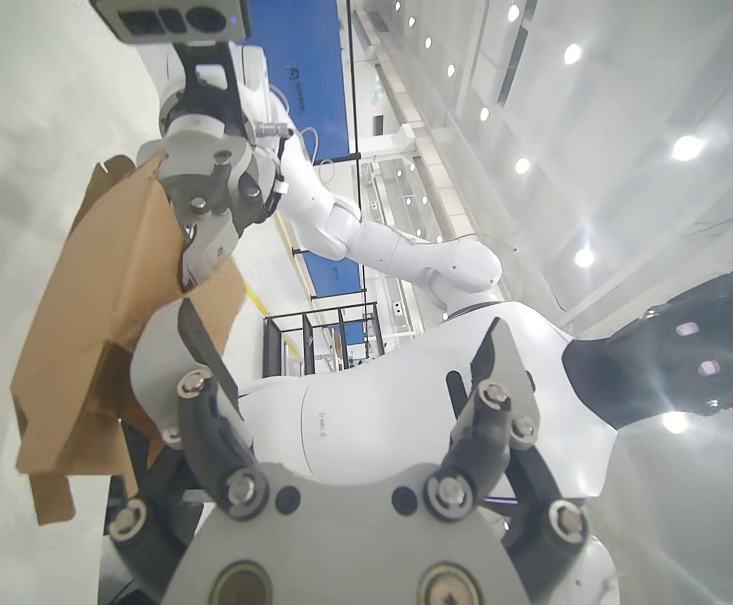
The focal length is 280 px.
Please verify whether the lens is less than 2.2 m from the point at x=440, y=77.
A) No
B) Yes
A
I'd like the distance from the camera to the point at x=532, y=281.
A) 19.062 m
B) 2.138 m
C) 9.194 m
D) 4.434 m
D
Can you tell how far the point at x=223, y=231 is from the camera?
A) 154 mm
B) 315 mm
A
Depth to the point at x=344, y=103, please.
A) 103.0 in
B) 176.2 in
A
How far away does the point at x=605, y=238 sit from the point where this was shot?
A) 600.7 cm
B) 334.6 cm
B
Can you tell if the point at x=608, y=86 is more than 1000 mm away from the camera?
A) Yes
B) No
A
